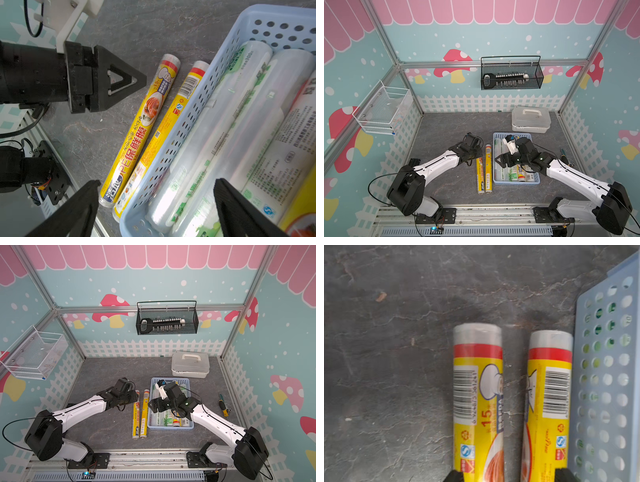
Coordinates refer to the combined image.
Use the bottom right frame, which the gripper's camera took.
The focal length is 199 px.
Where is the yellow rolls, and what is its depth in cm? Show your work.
Location: (484, 431)
Opposite edges: (453, 438), (503, 437)
Size in pixels = √((503 − 453)² + (438 − 437)²) = 50 px
Real size ≈ 3.7 cm
Distance from the camera = focal length × real size / size in pixels = 199 × 3.7 / 50 = 14.7 cm
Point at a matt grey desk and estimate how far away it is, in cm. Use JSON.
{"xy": [341, 369], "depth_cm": 14.7}
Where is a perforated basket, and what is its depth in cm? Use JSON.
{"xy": [605, 394], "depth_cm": 16.6}
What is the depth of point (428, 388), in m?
0.168
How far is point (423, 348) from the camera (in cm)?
16.8
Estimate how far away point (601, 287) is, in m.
0.187
